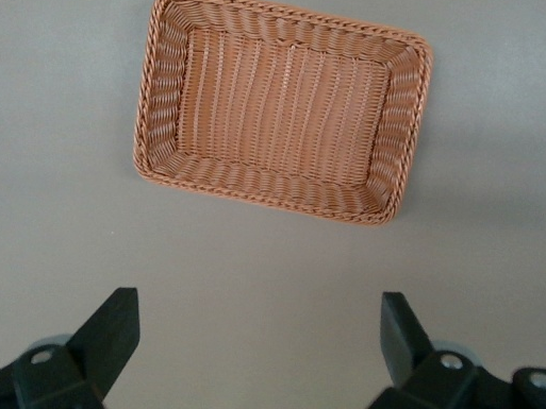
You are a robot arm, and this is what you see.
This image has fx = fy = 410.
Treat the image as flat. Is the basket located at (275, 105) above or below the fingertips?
above
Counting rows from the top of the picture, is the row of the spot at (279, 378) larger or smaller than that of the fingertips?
larger
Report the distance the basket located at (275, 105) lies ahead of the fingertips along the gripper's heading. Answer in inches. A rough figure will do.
16 in
